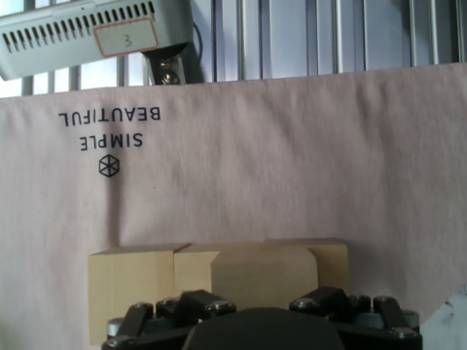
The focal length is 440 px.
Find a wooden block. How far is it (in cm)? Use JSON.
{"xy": [129, 270], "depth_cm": 30.0}
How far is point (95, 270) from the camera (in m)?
0.30
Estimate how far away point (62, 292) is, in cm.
35.5
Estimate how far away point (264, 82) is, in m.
0.36
